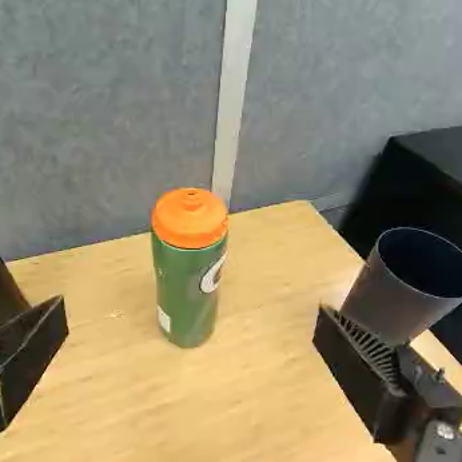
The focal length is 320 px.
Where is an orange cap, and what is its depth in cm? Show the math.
Pixel: (190, 219)
Edge pixels: (151, 218), (227, 218)
Apparent span = 227 - 151 = 76 px
Physical span ~ 6.8 cm
Depth = focal length * physical span / apparent span = 320 * 6.8 / 76 = 28.6 cm
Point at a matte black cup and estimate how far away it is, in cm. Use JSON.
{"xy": [393, 299], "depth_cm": 29.9}
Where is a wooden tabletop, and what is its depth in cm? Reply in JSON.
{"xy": [124, 439], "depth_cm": 33.5}
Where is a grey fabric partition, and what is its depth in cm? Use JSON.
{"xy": [3, 36], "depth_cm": 33.7}
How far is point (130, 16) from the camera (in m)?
0.363
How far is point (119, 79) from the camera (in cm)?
40.6
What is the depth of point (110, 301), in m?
0.459
